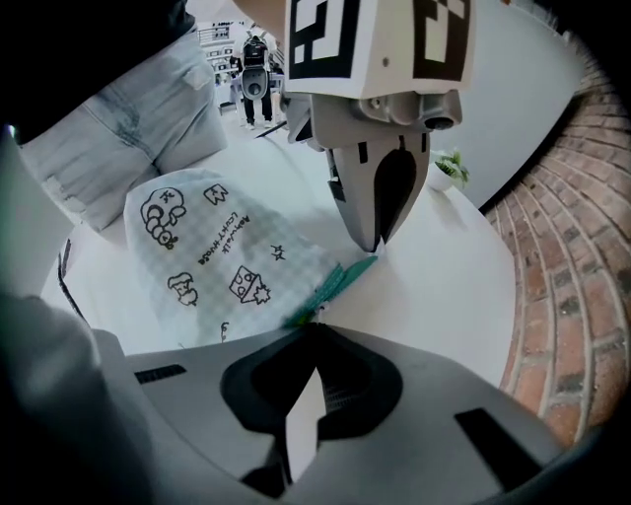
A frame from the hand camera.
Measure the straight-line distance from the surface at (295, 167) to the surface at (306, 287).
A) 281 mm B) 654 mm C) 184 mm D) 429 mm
C) 184 mm

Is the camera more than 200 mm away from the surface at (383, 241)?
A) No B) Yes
A) No

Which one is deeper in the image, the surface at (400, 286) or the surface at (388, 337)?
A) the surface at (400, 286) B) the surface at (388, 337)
A) the surface at (400, 286)

